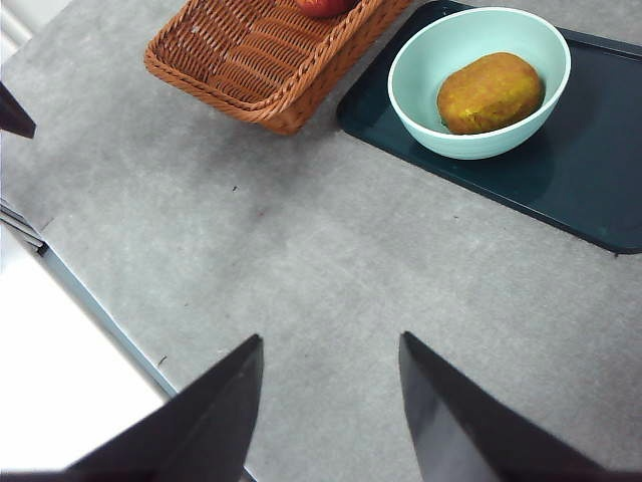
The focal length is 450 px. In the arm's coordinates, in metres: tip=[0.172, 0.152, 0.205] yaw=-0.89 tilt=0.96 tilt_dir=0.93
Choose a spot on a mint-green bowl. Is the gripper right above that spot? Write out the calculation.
Mint-green bowl: at (431, 45)
Spot straight below the gripper: (430, 441)
Error right in the image ≈ 0.039 m
Error up in the image ≈ 0.274 m
Image right, in the arm's axes = (cos(yaw), sin(yaw)) = (cos(-0.89), sin(-0.89)) = (0.629, -0.777)
Image up, in the arm's axes = (-sin(yaw), cos(yaw)) = (0.777, 0.629)
Move = error right × image right + error up × image up = 0.039 × (0.629, -0.777) + 0.274 × (0.777, 0.629) = (0.237, 0.142) m
Goal = tip + move = (0.172, 0.152) + (0.237, 0.142) = (0.409, 0.294) m
Distance to move = √(0.237² + 0.142²) = 0.276 m
Lined up (within 0.02 m)? 0.276 ≥ 0.02, so no
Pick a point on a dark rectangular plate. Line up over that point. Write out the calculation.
Dark rectangular plate: at (562, 181)
Spot straight below the gripper: (430, 441)
Error right in the image ≈ 0.110 m
Error up in the image ≈ 0.162 m
Image right, in the arm's axes = (cos(yaw), sin(yaw)) = (cos(-0.89), sin(-0.89)) = (0.629, -0.777)
Image up, in the arm's axes = (-sin(yaw), cos(yaw)) = (0.777, 0.629)
Move = error right × image right + error up × image up = 0.110 × (0.629, -0.777) + 0.162 × (0.777, 0.629) = (0.195, 0.016) m
Goal = tip + move = (0.172, 0.152) + (0.195, 0.016) = (0.367, 0.168) m
Distance to move = √(0.195² + 0.016²) = 0.196 m
Already lined up (within 0.02 m)? 0.196 ≥ 0.02, so no
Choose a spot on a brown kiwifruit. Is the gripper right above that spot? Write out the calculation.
Brown kiwifruit: at (490, 92)
Spot straight below the gripper: (430, 441)
Error right in the image ≈ 0.072 m
Error up in the image ≈ 0.213 m
Image right, in the arm's axes = (cos(yaw), sin(yaw)) = (cos(-0.89), sin(-0.89)) = (0.629, -0.777)
Image up, in the arm's axes = (-sin(yaw), cos(yaw)) = (0.777, 0.629)
Move = error right × image right + error up × image up = 0.072 × (0.629, -0.777) + 0.213 × (0.777, 0.629) = (0.211, 0.078) m
Goal = tip + move = (0.172, 0.152) + (0.211, 0.078) = (0.383, 0.230) m
Distance to move = √(0.211² + 0.078²) = 0.225 m
Lined up (within 0.02 m)? 0.225 ≥ 0.02, so no
